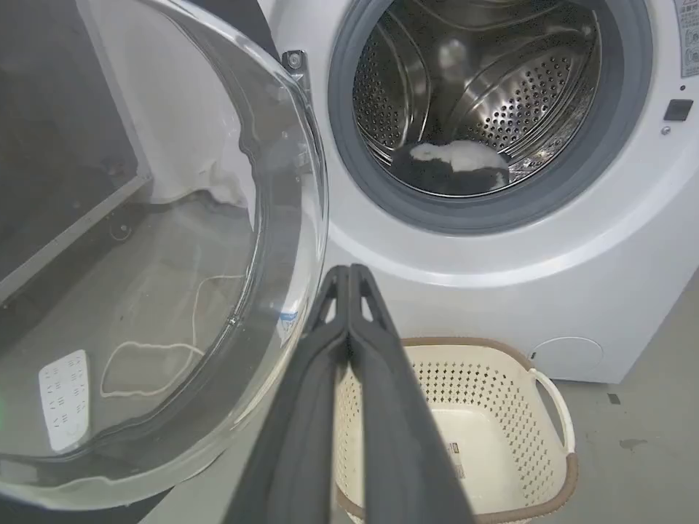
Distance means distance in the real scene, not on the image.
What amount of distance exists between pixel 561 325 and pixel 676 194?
0.24m

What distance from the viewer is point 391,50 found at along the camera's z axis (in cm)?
67.7

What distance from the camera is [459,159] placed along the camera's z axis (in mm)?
594

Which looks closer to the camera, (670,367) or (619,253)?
(619,253)

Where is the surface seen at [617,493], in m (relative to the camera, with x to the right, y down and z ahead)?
(0.389, 0.338, 0.500)

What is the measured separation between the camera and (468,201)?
0.50 metres

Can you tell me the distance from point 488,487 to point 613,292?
0.33m

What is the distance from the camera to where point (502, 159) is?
59.6 cm

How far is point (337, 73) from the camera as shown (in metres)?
0.39

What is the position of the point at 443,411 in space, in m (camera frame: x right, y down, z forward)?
(0.159, 0.255, 0.606)

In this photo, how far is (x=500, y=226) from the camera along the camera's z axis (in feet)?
1.55

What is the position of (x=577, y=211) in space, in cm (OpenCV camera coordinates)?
(28.7, -6.4, 43.9)

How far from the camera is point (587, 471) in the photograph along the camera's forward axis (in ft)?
1.73

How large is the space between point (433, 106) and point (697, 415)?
741 millimetres

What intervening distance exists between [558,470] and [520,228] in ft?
0.97

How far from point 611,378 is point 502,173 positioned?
39.8 centimetres

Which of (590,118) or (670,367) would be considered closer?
(590,118)

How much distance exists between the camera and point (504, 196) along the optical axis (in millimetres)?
482

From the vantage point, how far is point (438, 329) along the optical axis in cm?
58.5

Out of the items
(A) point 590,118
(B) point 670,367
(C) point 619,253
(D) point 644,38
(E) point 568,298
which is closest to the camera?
(D) point 644,38

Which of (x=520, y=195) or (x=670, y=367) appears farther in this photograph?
(x=670, y=367)

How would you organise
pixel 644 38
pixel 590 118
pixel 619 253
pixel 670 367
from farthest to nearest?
1. pixel 670 367
2. pixel 619 253
3. pixel 590 118
4. pixel 644 38

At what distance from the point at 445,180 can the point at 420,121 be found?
0.845ft
